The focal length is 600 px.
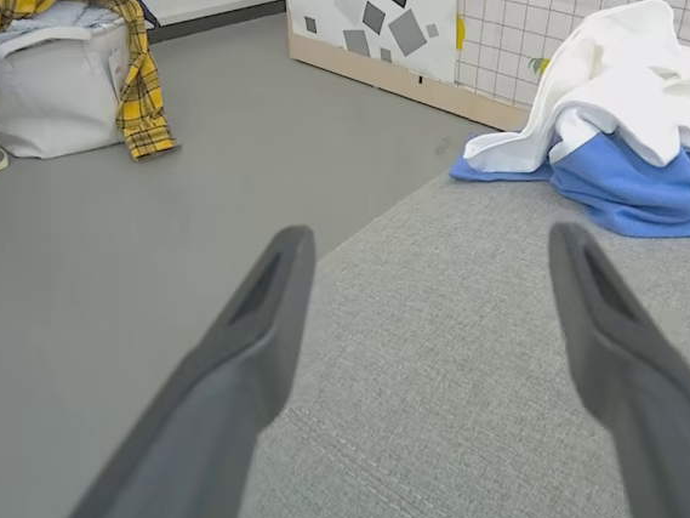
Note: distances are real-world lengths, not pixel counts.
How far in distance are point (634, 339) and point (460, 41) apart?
4.142 ft

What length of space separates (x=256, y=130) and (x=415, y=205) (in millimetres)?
942

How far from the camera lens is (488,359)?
301 mm

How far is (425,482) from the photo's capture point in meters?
0.26

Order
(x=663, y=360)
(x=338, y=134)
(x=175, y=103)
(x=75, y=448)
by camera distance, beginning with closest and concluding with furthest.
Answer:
(x=663, y=360), (x=75, y=448), (x=338, y=134), (x=175, y=103)

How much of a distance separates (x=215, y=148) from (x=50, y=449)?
2.268 ft

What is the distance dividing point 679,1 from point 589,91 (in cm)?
74.0

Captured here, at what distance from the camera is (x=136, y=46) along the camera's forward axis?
1174mm

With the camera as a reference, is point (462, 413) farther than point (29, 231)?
No

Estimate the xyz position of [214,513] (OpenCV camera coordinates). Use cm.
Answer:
(-1.5, 2.9, 7.3)

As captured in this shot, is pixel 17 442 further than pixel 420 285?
Yes

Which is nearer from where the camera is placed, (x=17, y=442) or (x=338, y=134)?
(x=17, y=442)

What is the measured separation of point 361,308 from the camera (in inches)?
13.64

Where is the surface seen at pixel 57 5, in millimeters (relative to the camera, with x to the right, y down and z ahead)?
(-518, -460, 1079)

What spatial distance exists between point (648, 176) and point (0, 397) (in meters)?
0.76

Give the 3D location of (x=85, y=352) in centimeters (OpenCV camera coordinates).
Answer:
(-33.4, 11.8, 81.8)

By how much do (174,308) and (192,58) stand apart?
1028 mm

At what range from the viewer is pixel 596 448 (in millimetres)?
259

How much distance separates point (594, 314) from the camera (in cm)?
8.3

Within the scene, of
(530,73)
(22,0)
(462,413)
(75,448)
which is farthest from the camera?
(530,73)

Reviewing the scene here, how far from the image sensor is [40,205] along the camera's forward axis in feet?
3.61

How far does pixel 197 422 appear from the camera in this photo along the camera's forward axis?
0.248 feet

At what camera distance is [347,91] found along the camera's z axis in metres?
1.46
